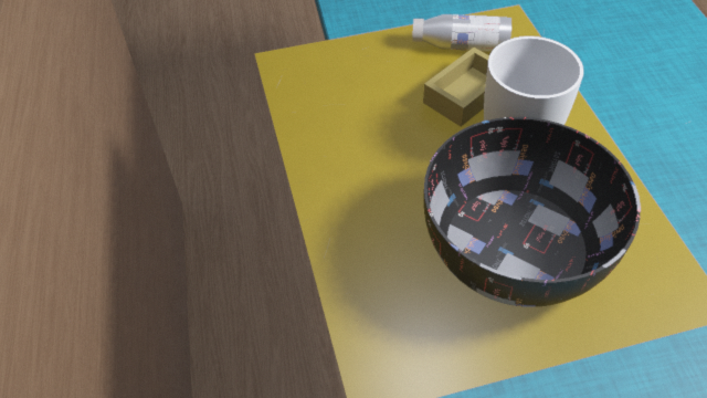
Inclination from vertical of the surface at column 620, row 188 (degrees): 5
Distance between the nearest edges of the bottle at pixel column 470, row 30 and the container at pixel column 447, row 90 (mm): 18
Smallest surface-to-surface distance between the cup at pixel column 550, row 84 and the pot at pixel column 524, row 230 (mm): 9
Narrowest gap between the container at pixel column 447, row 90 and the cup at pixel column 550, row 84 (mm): 14
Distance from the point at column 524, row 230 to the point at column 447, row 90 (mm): 224
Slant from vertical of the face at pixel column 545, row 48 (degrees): 1
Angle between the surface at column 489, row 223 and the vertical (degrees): 90
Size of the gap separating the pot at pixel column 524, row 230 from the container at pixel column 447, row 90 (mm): 82
